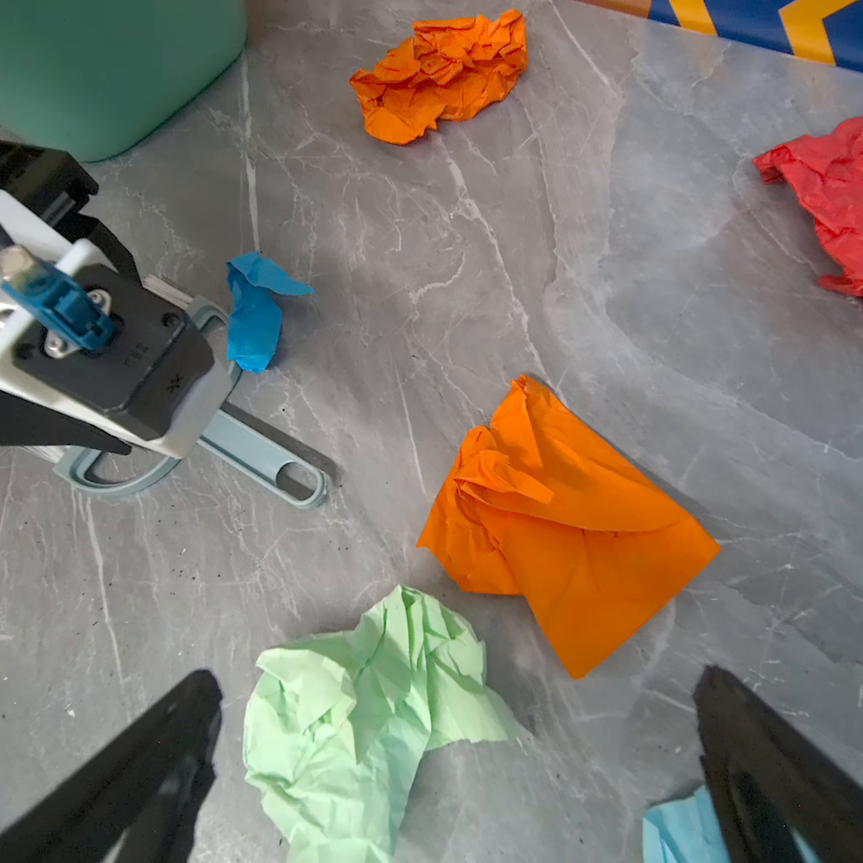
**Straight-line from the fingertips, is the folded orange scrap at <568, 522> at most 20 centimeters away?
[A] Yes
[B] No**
[A]

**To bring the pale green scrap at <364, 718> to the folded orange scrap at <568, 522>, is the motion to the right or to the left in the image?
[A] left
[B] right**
[B]

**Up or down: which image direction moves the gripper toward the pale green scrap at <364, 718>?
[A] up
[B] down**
[B]

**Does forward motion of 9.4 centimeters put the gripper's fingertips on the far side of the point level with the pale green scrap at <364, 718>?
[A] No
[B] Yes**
[B]

